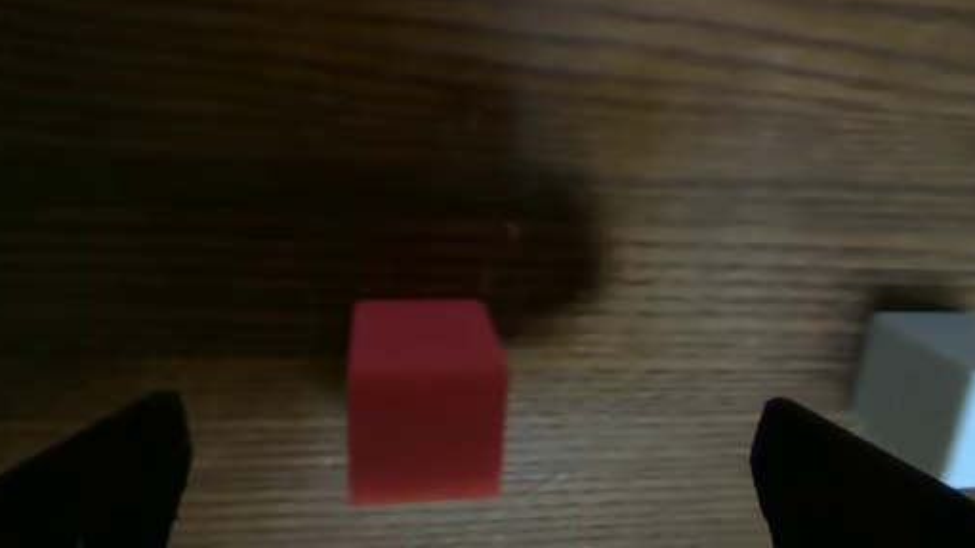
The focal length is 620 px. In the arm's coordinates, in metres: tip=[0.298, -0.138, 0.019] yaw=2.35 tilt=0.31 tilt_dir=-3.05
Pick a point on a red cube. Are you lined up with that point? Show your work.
Red cube: at (422, 396)
Spot straight below the gripper: (465, 435)
Gap right in the picture ≈ -0.007 m
Gap up in the picture ≈ 0.007 m
Picture right, in the arm's axes = (cos(yaw), sin(yaw)) = (cos(2.35), sin(2.35)) = (-0.703, 0.711)
Picture up, in the arm's axes = (-sin(yaw), cos(yaw)) = (-0.711, -0.703)
Move = gap right × picture right + gap up × picture up = -0.007 × (-0.703, 0.711) + 0.007 × (-0.711, -0.703) = (0.000, -0.010) m
Target = tip + move = (0.298, -0.138) + (0.000, -0.010) = (0.298, -0.148) m
Length of the move = √(0.000² + (-0.010)²) = 0.010 m
Lined up (within 0.02 m)? 0.010 < 0.02, so yes
